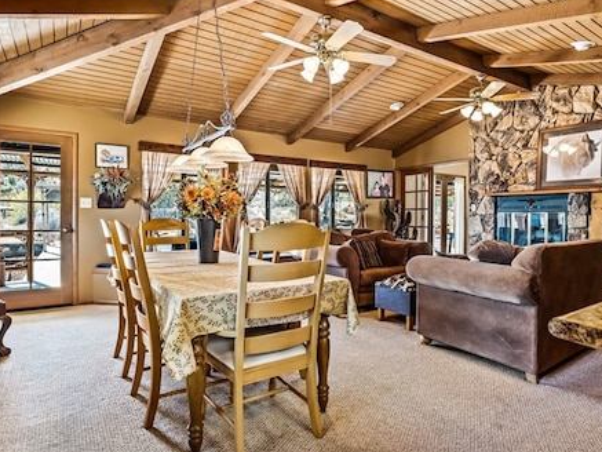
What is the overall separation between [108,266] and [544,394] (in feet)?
16.3

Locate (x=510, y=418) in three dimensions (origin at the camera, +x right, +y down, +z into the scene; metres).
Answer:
(1.23, 1.12, 2.48)

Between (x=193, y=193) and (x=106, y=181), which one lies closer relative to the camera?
(x=193, y=193)

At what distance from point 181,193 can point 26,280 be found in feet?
11.5

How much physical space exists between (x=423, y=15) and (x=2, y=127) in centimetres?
492

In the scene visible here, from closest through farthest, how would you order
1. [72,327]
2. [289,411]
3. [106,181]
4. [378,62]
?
[289,411]
[378,62]
[72,327]
[106,181]

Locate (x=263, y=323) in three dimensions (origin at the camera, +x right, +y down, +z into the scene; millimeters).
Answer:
(-211, 551, 2410)

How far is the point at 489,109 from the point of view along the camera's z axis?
16.6 feet

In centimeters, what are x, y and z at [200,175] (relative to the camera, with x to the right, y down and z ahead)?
(-71, -36, 295)

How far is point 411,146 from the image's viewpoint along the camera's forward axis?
8.72 m

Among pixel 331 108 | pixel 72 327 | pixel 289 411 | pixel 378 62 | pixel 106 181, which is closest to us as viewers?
pixel 289 411

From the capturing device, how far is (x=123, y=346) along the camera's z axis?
377 centimetres

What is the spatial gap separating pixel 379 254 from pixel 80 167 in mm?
4100

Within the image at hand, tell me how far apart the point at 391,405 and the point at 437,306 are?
1.26 meters

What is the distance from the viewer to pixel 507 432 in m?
2.33

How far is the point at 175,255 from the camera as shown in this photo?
3.62m

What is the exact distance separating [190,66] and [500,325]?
14.3 feet

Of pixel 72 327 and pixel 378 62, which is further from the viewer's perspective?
pixel 72 327

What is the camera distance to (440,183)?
29.6 ft

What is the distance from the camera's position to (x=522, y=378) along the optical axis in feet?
10.1

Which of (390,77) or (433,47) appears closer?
(433,47)

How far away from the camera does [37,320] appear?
4.63 m

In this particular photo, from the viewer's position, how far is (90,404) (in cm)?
263
